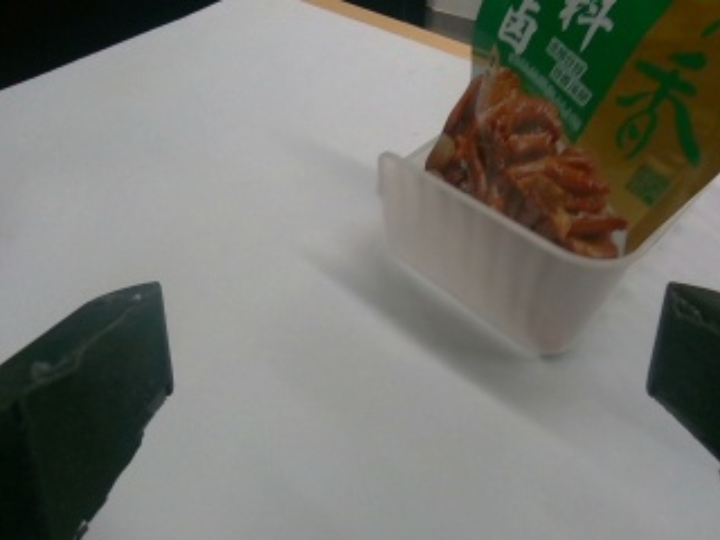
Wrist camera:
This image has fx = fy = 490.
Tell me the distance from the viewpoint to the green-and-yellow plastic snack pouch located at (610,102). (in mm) Roughly 200 mm.
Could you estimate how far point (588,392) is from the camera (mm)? That's 252 mm.
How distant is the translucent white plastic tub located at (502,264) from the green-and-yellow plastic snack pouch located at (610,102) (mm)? 81 mm
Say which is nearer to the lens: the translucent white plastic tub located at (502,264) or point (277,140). The translucent white plastic tub located at (502,264) is closest.
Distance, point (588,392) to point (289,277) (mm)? Somewhere around 184 mm.
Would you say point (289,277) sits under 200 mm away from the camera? no
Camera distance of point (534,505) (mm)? Point (534,505) sits about 221 mm away.
